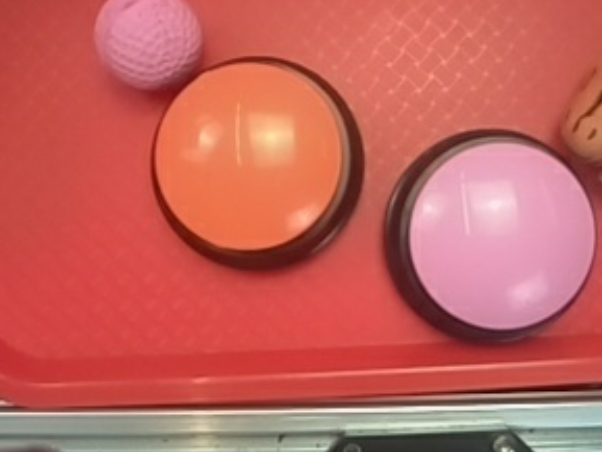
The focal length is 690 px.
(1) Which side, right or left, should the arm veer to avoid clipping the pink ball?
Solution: Right.
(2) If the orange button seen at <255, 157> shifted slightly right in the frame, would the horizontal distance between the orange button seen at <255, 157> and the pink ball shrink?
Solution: No.
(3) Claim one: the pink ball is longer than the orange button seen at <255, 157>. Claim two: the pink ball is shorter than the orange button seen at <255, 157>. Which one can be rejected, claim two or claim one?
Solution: Claim one.
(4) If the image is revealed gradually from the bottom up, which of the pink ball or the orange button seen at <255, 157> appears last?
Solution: The pink ball.
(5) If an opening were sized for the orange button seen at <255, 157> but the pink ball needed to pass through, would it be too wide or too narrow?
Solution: Too wide.
